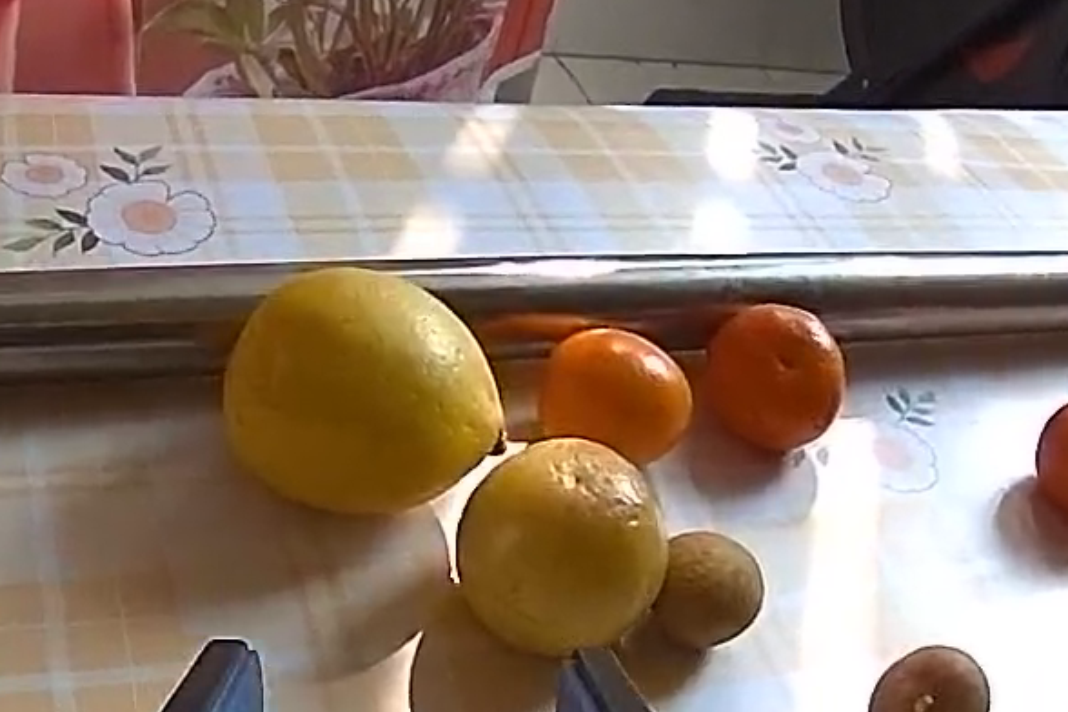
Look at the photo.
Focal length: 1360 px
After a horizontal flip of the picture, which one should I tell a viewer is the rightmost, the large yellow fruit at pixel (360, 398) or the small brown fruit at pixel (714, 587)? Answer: the large yellow fruit
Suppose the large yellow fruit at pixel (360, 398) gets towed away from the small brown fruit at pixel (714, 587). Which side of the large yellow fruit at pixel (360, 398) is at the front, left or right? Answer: left
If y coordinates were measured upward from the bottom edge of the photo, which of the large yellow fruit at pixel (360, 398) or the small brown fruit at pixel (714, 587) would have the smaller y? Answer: the small brown fruit
